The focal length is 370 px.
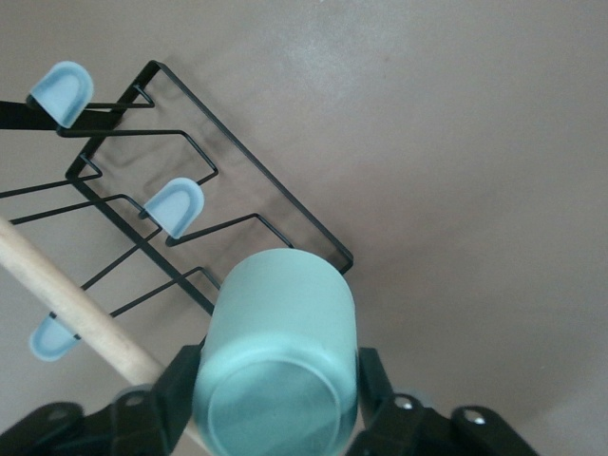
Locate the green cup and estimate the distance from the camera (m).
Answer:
[276,356], 0.119 m

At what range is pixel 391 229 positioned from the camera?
12.00 inches

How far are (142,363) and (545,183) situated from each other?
11.73 inches

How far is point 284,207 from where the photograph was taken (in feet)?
1.02

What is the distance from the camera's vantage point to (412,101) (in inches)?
10.92

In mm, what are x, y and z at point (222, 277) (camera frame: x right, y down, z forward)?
(-76, 44, 335)

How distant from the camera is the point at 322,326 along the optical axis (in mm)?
132

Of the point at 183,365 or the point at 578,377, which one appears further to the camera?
the point at 578,377

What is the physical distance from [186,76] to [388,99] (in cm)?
16.0

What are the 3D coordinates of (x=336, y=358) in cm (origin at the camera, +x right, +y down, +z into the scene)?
(1.0, 4.3, 12.2)

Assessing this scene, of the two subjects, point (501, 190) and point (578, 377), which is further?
point (578, 377)

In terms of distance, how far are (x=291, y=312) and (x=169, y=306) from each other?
252 millimetres

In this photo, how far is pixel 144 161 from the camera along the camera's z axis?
0.32m

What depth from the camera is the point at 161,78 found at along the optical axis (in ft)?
0.97

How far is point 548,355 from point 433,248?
0.464ft

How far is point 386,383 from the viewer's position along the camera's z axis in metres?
0.12

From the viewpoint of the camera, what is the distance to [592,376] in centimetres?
31.6

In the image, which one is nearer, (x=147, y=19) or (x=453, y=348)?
(x=147, y=19)
